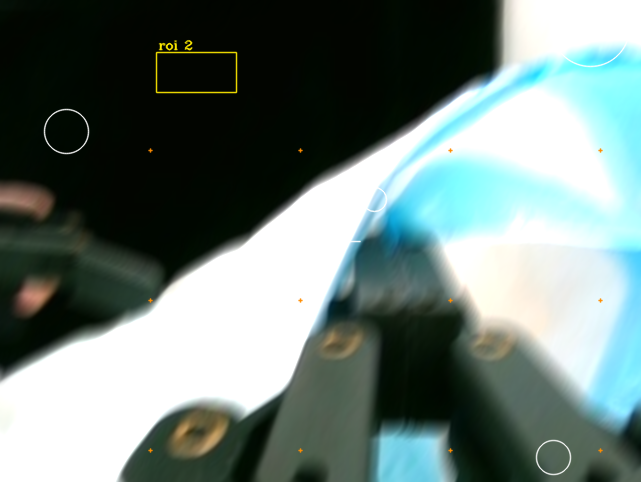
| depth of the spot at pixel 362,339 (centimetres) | 7 |
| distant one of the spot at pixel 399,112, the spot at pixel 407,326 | spot at pixel 399,112 |
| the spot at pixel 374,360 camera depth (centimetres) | 7 |
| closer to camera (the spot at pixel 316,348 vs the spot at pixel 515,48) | spot at pixel 316,348 |
